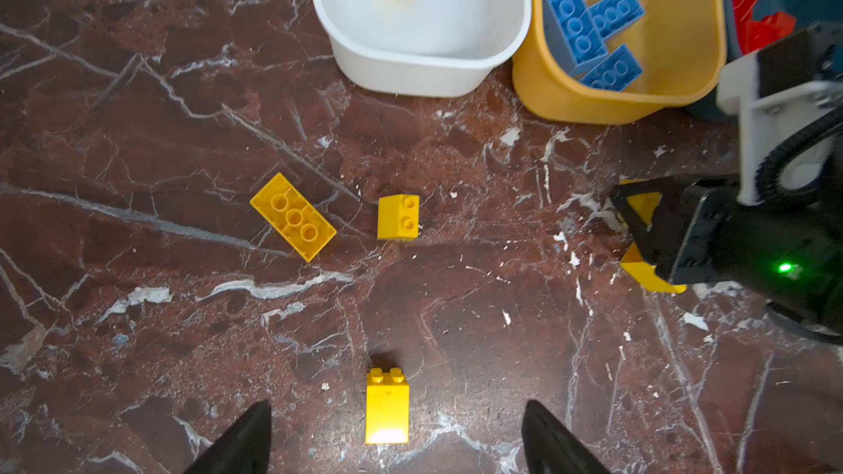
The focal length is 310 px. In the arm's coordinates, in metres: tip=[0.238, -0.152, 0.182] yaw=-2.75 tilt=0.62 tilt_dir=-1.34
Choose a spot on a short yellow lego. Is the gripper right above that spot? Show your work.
Short yellow lego: pixel (399, 208)
Where the gripper would land: (368, 338)
Error right in the picture: about 0.022 m
Error up in the picture: about 0.098 m
Picture right, in the arm's axes = (cos(yaw), sin(yaw)) = (cos(-2.75), sin(-2.75)) = (-0.924, -0.382)
Picture up, in the arm's axes = (-sin(yaw), cos(yaw)) = (0.382, -0.924)
Move = error right * picture right + error up * picture up = 0.022 * (-0.924, -0.382) + 0.098 * (0.382, -0.924) = (0.017, -0.099) m
Target = tip + move = (0.238, -0.152) + (0.017, -0.099) = (0.255, -0.251) m
Distance to move = sqrt(0.017^2 + (-0.099)^2) = 0.100 m
Lined up (within 0.02 m)? 0.100 >= 0.02, so no
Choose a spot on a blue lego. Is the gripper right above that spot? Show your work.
Blue lego: pixel (575, 42)
Where the gripper would land: (368, 338)
Error right in the picture: about 0.167 m
Error up in the picture: about 0.228 m
Picture right, in the arm's axes = (cos(yaw), sin(yaw)) = (cos(-2.75), sin(-2.75)) = (-0.924, -0.382)
Picture up, in the arm's axes = (-sin(yaw), cos(yaw)) = (0.382, -0.924)
Move = error right * picture right + error up * picture up = 0.167 * (-0.924, -0.382) + 0.228 * (0.382, -0.924) = (-0.067, -0.274) m
Target = tip + move = (0.238, -0.152) + (-0.067, -0.274) = (0.171, -0.426) m
Distance to move = sqrt((-0.067)^2 + (-0.274)^2) = 0.282 m
Lined up (within 0.02 m)? 0.282 >= 0.02, so no
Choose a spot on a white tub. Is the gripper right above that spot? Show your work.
White tub: pixel (424, 44)
Where the gripper would land: (368, 338)
Error right in the picture: about 0.049 m
Error up in the picture: about 0.251 m
Picture right, in the arm's axes = (cos(yaw), sin(yaw)) = (cos(-2.75), sin(-2.75)) = (-0.924, -0.382)
Picture up, in the arm's axes = (-sin(yaw), cos(yaw)) = (0.382, -0.924)
Move = error right * picture right + error up * picture up = 0.049 * (-0.924, -0.382) + 0.251 * (0.382, -0.924) = (0.051, -0.251) m
Target = tip + move = (0.238, -0.152) + (0.051, -0.251) = (0.289, -0.403) m
Distance to move = sqrt(0.051^2 + (-0.251)^2) = 0.256 m
Lined up (within 0.02 m)? 0.256 >= 0.02, so no
